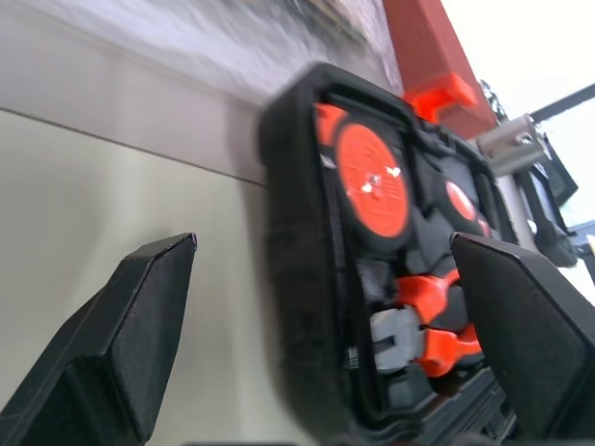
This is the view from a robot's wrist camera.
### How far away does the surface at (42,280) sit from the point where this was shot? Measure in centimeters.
approx. 8.8 cm

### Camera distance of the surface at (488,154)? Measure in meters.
approx. 0.532 m

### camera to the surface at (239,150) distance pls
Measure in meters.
approx. 0.157 m

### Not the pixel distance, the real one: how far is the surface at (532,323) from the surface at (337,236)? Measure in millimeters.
approx. 65 mm

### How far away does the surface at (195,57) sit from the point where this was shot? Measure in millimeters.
approx. 154 mm

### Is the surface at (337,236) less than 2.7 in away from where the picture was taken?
no

